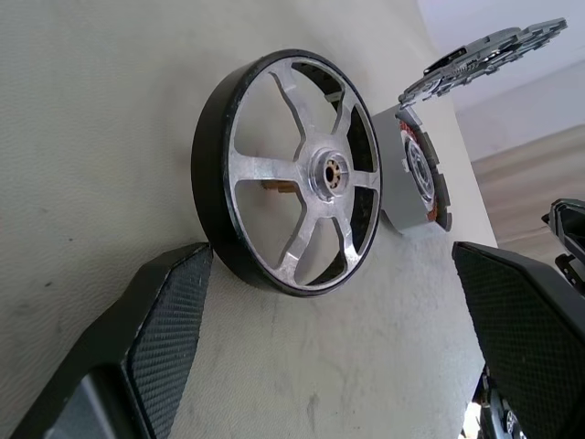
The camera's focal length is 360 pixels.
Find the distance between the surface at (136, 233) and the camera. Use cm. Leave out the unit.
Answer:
9.7
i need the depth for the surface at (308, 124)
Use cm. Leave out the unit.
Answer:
11.9
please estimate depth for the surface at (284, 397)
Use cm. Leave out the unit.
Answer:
12.9
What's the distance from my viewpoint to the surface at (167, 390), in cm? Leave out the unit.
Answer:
6.9
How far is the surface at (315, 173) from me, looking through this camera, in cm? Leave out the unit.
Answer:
11.5
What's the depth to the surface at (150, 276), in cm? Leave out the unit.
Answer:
7.2
